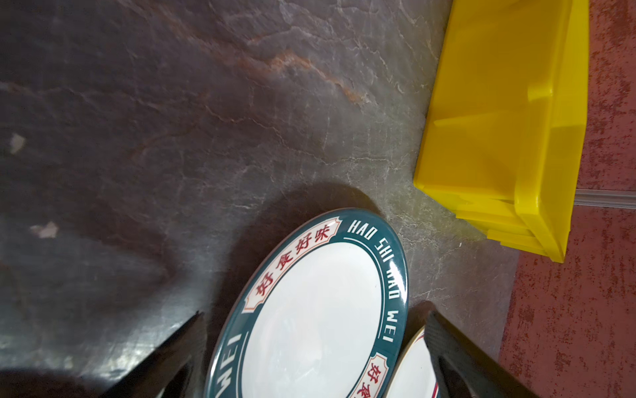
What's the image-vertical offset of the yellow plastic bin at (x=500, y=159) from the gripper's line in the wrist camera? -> Up: 3.3 centimeters.
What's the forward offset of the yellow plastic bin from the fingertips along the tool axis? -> 10.7 centimeters.
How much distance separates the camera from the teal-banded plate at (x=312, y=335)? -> 16.3 centimeters.
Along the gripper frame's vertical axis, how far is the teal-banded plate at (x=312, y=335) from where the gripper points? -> Down: 6.9 centimeters.
